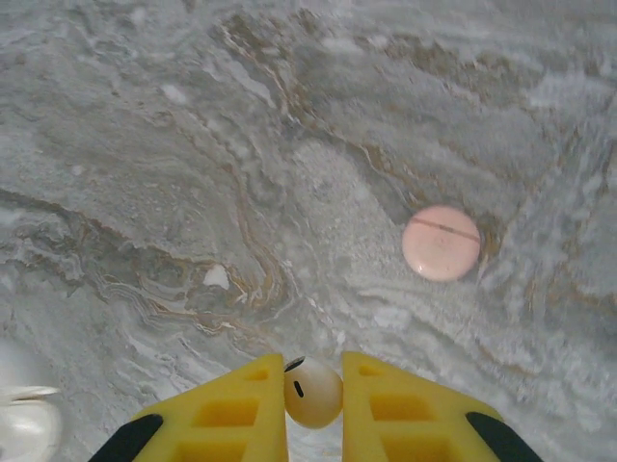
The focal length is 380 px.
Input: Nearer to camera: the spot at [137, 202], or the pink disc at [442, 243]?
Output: The pink disc at [442, 243].
